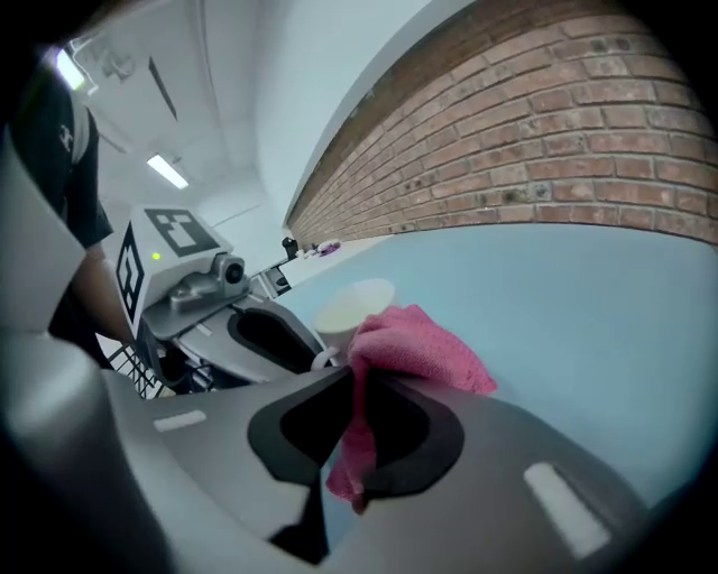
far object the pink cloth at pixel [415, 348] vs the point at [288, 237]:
The point at [288, 237].
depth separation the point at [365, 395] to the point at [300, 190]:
1225 millimeters.
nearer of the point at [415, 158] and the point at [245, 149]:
The point at [415, 158].
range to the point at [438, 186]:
470 millimeters.
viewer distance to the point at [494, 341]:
148 millimeters.
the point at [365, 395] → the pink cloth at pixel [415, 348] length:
46 millimeters.
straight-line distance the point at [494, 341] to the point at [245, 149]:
3409 millimeters.
